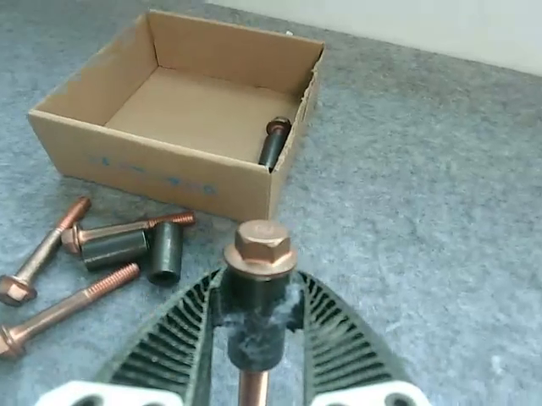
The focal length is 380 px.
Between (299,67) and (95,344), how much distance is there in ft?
0.79

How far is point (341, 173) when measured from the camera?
0.903 ft

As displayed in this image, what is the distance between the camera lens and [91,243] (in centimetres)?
21.4

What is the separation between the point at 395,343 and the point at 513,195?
146 mm

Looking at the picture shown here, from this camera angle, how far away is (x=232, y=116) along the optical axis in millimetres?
306

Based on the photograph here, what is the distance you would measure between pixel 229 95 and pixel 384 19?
0.19 m

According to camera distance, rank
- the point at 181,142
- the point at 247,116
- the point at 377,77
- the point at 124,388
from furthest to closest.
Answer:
the point at 377,77
the point at 247,116
the point at 181,142
the point at 124,388

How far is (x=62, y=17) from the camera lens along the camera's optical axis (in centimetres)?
40.5

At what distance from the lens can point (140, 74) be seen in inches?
12.61

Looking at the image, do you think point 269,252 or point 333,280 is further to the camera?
point 333,280

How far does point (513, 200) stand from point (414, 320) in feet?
0.41

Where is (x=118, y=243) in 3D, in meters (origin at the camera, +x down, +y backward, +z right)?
(0.022, -0.215, -0.091)

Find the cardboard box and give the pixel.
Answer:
(152, 174)

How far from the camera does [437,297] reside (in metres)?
0.22

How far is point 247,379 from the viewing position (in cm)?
11.7

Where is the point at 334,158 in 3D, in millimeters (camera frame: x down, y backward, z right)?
(-33, -285, 40)

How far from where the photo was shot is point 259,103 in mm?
318

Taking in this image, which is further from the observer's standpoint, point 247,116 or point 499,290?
point 247,116
